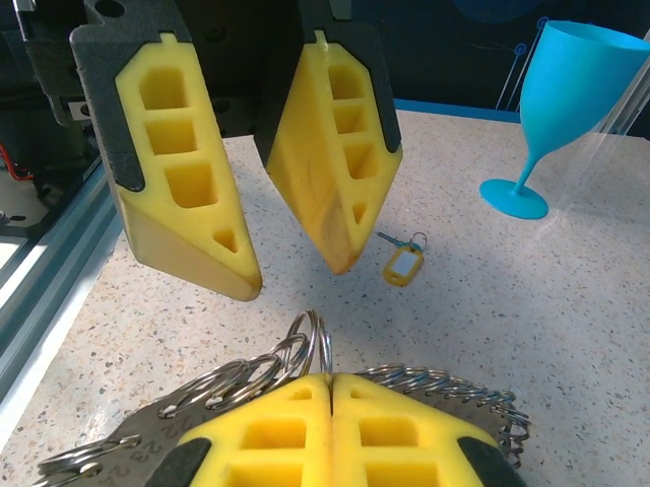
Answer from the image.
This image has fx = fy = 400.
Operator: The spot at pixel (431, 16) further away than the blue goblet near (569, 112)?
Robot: Yes
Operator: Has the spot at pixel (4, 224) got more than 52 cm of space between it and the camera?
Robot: No
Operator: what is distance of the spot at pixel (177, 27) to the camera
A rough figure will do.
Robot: ~10 cm
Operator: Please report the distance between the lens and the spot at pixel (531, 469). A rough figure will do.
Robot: ~21 cm
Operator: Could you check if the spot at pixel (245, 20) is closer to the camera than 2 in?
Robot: No
